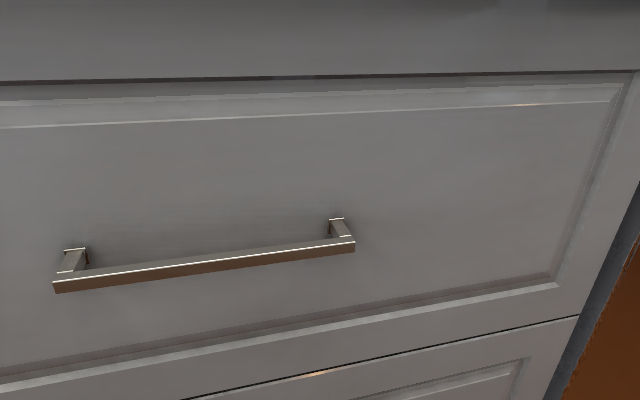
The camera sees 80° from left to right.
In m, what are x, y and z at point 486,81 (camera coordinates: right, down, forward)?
(0.140, -0.100, 0.321)

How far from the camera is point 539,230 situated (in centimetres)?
41.4

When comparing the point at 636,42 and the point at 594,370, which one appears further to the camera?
the point at 594,370

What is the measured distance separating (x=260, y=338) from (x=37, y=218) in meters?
0.219

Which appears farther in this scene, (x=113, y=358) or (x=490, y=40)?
(x=113, y=358)

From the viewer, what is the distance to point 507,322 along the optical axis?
0.475 m

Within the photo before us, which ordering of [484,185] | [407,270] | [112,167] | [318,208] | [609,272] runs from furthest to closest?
[609,272], [407,270], [484,185], [318,208], [112,167]

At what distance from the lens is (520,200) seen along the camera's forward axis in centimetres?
38.6

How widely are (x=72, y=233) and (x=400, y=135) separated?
263mm

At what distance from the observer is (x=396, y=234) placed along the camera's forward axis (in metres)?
0.363

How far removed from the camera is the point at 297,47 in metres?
0.264

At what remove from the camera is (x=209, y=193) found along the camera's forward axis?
294 millimetres

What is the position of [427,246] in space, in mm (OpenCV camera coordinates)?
(107, 46, 381)

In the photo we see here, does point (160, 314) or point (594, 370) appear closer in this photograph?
point (160, 314)

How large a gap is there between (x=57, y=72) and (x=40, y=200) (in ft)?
0.296

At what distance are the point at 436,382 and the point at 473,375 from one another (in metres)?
0.056

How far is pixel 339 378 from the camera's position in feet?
1.432

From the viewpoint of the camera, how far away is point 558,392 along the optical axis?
58.8 centimetres

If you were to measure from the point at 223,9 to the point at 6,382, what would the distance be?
35.7 centimetres

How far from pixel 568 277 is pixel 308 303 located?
32.8cm

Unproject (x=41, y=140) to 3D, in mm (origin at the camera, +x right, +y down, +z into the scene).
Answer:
(-180, -39, 248)

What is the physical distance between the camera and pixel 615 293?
1.604ft

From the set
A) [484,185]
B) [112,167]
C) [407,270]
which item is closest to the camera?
[112,167]
